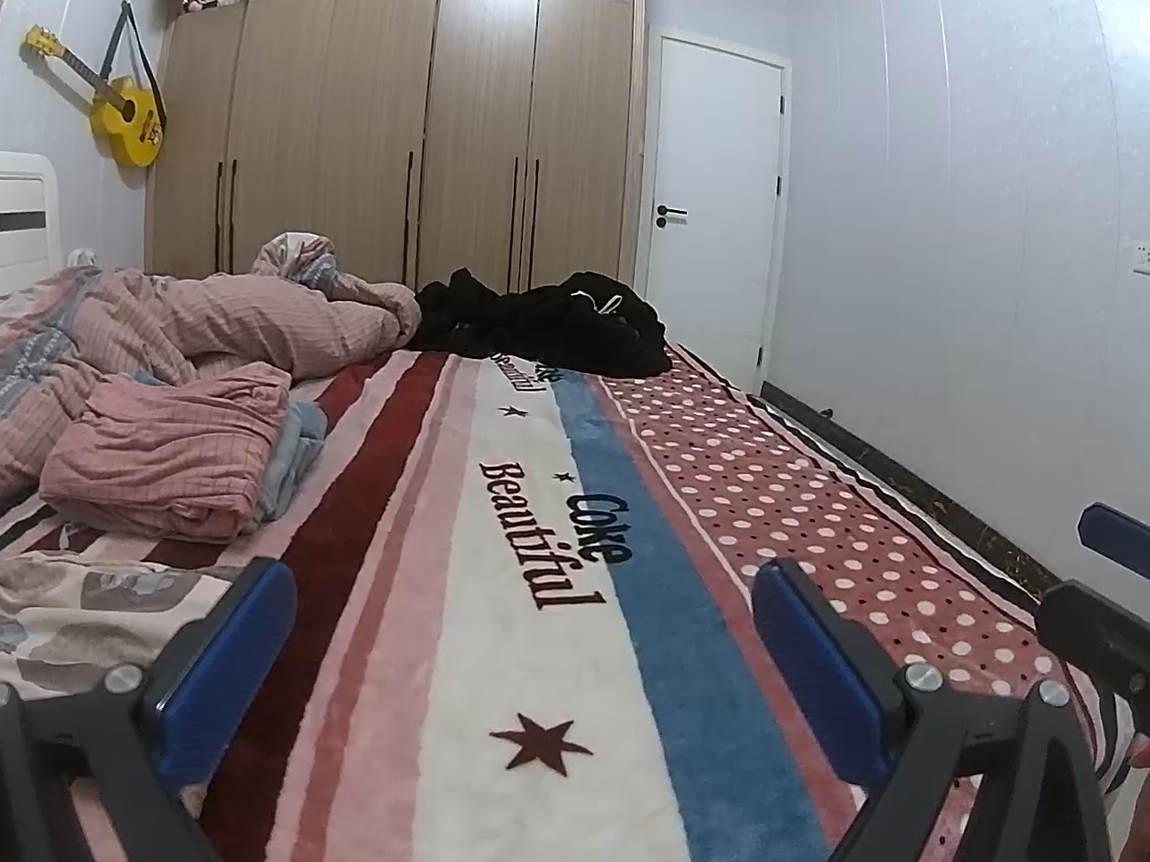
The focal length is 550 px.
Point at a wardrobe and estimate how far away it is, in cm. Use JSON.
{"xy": [403, 96], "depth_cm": 187.0}
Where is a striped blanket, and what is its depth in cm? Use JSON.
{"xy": [439, 514], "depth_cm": 53.3}
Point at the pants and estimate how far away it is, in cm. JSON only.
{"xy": [541, 323], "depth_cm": 115.7}
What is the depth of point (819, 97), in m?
2.186
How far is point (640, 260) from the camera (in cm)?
272.0
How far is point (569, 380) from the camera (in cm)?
104.9
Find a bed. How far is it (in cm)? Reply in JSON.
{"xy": [528, 780], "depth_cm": 24.1}
